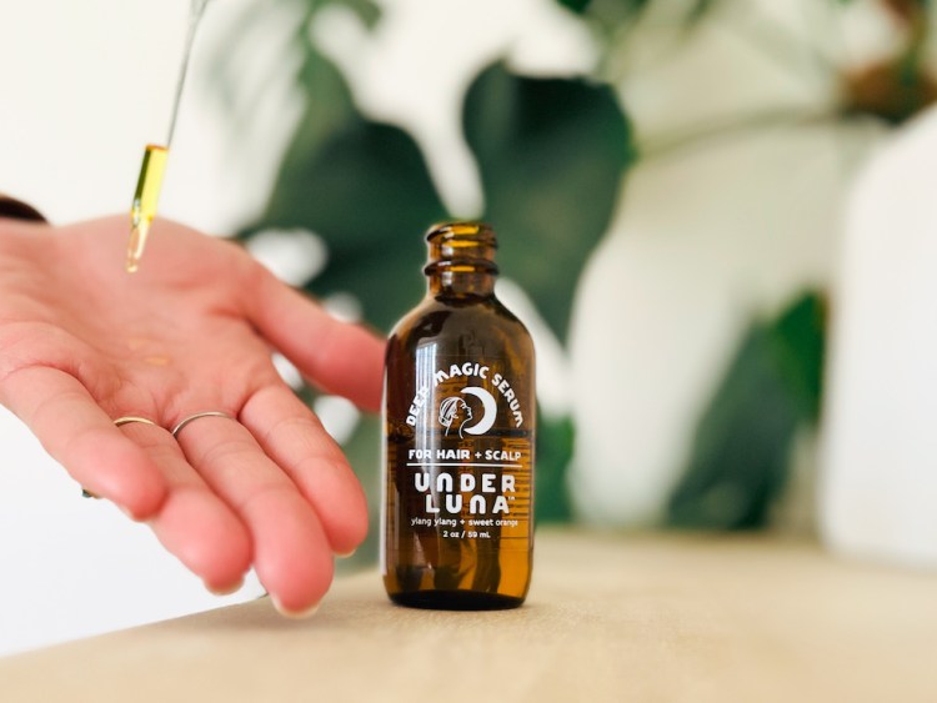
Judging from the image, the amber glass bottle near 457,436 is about 9 centimetres long.
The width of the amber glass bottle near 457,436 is 4 centimetres.
